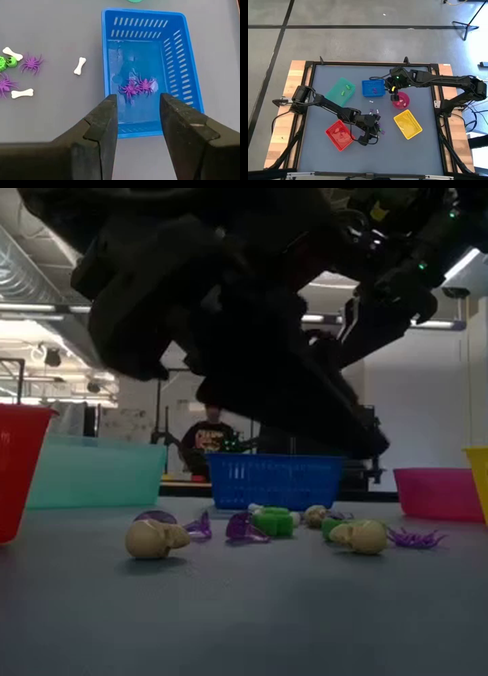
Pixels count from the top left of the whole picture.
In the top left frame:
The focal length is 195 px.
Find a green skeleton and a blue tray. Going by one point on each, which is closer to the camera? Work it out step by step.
Green skeleton: at (0, 61), depth ≈ 23.8 cm
Blue tray: at (146, 73), depth ≈ 28.1 cm
Compare the depths: 23.8 < 28.1
Closer to the camera: green skeleton
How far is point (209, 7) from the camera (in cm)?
34.9
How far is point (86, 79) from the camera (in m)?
0.262
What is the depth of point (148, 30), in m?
0.276
